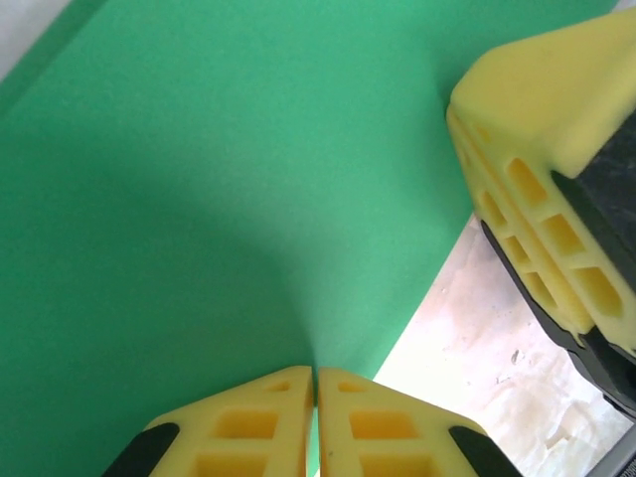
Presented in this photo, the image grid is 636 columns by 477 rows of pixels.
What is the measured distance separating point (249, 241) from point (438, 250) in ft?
0.186

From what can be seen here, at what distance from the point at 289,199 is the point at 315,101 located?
0.020m

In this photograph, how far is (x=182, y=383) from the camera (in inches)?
3.10

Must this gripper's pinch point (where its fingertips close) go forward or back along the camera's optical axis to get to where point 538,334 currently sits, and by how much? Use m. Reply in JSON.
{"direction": "forward", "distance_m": 0.068}

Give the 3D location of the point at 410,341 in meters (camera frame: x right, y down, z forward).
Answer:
(0.029, 0.029, 0.113)

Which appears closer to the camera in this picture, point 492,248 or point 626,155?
point 626,155

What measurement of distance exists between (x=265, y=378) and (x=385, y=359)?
40 millimetres

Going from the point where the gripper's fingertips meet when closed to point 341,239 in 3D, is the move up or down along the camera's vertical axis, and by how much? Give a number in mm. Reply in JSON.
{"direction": "up", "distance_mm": 35}

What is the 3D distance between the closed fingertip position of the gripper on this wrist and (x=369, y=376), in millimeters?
20

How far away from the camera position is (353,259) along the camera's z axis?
0.093 meters

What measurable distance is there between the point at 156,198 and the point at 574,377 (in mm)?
227

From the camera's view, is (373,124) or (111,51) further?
(373,124)

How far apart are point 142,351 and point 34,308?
1.9cm

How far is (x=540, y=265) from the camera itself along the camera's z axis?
0.075 meters

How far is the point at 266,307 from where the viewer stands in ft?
0.275

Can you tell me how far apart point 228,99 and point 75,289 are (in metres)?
0.041

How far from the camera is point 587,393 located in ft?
0.727

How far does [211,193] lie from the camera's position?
71mm

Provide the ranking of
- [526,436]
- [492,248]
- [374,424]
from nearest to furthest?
[374,424] → [492,248] → [526,436]

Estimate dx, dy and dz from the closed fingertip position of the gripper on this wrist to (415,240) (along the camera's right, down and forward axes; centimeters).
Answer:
(2.6, -3.4, 0.9)

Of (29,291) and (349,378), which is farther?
(349,378)

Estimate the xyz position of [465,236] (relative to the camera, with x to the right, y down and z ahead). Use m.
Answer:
(0.045, -0.002, 0.114)

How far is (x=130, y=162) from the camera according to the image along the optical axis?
0.063m

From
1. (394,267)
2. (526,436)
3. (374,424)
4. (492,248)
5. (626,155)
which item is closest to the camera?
(626,155)

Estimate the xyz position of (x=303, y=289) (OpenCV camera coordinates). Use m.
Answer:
(-0.002, 0.011, 0.088)

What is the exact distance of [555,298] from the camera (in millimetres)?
77

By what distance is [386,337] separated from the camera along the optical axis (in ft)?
0.349
